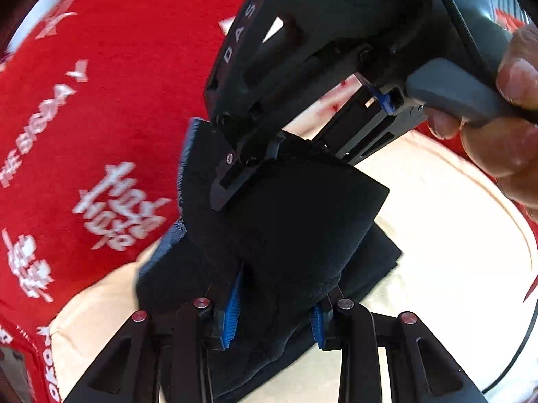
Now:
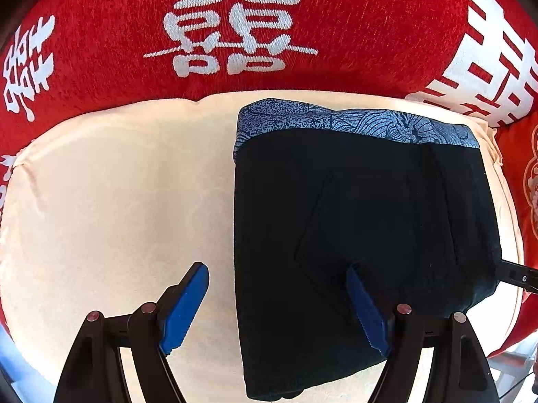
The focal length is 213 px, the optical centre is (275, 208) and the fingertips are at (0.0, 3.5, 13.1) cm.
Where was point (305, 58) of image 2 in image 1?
[167, 205]
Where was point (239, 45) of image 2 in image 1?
[132, 221]
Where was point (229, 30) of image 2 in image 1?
[121, 216]
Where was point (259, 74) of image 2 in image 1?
[157, 229]
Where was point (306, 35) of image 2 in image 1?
[155, 193]
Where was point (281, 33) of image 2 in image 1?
[144, 201]
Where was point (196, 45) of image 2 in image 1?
[113, 231]
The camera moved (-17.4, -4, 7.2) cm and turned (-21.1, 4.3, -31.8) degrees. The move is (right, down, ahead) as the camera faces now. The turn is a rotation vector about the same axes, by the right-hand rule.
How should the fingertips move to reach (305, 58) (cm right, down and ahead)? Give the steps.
In image 1: (167, 205)
Lens distortion: too large to triangulate
Depth by eye ≈ 19.6 cm
Right of the camera ≈ 3.3 cm
Down from the camera ≈ -17.1 cm
From the fingertips = (right, down, depth) - fingertips = (3.3, -17.1, 19.6) - (0.0, 3.5, 13.1) = (3.3, -20.6, 6.5) cm
Would closing now pinch that exact spot? no
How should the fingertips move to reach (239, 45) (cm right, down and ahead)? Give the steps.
In image 1: (132, 221)
Lens distortion: too large to triangulate
Depth by eye ≈ 17.9 cm
Right of the camera ≈ -3.9 cm
Down from the camera ≈ -17.8 cm
From the fingertips = (right, down, depth) - fingertips = (-3.9, -17.8, 17.9) - (0.0, 3.5, 13.1) = (-3.9, -21.3, 4.8) cm
Would closing now pinch that exact spot? no
